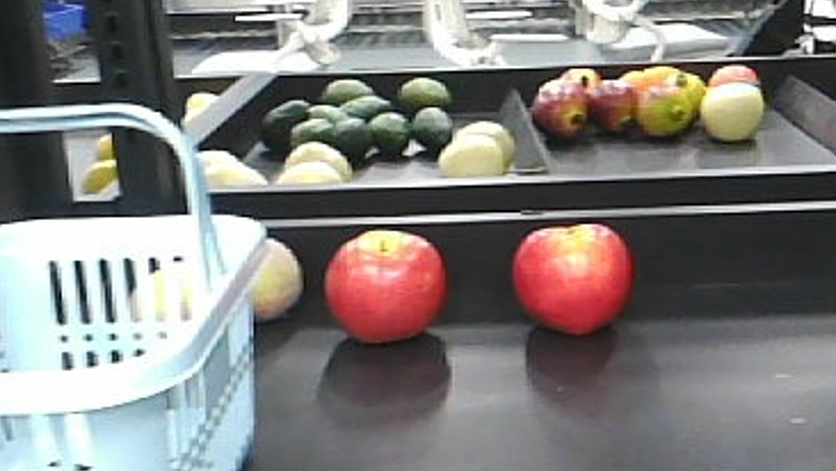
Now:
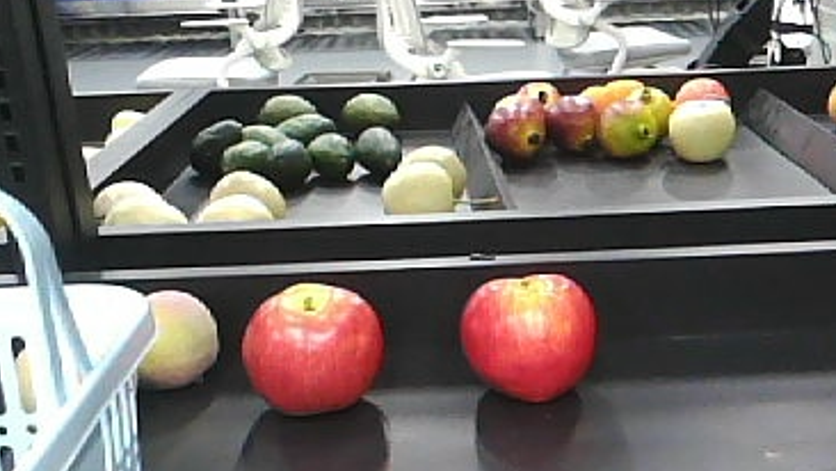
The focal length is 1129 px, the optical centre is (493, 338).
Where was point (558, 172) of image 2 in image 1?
[597, 150]
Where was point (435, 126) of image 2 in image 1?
[483, 109]
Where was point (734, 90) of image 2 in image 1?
[764, 76]
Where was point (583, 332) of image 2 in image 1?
[620, 273]
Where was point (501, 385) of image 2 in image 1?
[547, 319]
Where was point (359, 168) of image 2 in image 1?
[415, 144]
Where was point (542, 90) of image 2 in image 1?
[584, 75]
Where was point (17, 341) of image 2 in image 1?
[152, 261]
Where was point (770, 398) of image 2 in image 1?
[784, 333]
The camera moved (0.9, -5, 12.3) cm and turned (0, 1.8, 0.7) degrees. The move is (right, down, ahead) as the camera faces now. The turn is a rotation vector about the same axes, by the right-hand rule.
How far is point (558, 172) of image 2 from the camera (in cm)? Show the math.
Match in image 1: (597, 150)
Lens distortion: small
Corrected for the turn = (597, 150) rotated by (0, -1.8, -0.7) degrees = (559, 149)
Disparity in y = 149 − 172 = -23 px
Pixels from centre = 149 − 338 = -189 px
Depth = (focal length × move down − pixels from centre × move ahead) / disparity = (1129 × (-5) − (-189) × 12.3) / (-23) = (-5645 − (-2324.7)) / (-23) = -3320.3 / (-23) = 144.4 cm
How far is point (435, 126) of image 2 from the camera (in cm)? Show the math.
Match in image 1: (483, 109)
Lens distortion: small
Corrected for the turn = (483, 109) rotated by (0, -1.8, -0.7) degrees = (445, 109)
Disparity in y = 109 − 126 = -17 px
Pixels from centre = 109 − 338 = -229 px
Depth = (focal length × move down − pixels from centre × move ahead) / disparity = (1129 × (-5) − (-229) × 12.3) / (-17) = (-5645 − (-2816.7)) / (-17) = -2828.3 / (-17) = 166.4 cm
